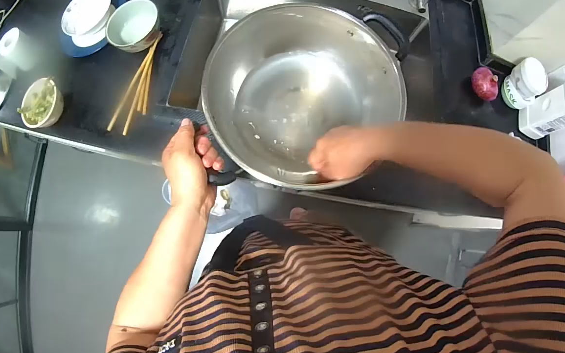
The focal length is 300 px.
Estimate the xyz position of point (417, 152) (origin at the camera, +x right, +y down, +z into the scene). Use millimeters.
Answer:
(134, -21, 278)

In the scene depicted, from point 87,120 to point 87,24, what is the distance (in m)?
0.230

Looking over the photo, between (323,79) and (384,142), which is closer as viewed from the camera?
(384,142)

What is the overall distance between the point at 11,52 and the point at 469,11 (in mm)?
1215

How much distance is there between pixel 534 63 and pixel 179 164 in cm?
73.0

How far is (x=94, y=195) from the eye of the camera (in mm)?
1199

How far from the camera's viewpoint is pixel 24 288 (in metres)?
1.108

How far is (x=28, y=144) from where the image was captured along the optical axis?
3.749ft

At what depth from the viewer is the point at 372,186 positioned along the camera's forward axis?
1.858 ft

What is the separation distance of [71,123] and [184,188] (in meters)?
0.452

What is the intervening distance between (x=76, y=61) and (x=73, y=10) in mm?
132

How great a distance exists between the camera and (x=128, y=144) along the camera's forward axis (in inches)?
21.50

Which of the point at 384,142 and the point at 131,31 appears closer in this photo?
the point at 384,142

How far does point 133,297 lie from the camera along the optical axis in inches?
11.99

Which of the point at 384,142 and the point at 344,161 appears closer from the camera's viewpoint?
the point at 384,142

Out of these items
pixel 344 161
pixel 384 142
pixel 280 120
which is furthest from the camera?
pixel 280 120

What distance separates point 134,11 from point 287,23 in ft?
1.182

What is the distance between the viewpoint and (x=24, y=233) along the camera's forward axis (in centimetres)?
113.1

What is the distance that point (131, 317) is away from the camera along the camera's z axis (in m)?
0.301

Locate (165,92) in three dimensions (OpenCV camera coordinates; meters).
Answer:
(-0.232, -0.165, 0.551)

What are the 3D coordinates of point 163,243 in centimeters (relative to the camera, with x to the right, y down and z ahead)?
(-13.4, 7.8, 31.8)

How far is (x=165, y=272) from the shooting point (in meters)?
0.316

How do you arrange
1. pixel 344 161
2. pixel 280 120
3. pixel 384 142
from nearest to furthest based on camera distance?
pixel 384 142 → pixel 344 161 → pixel 280 120
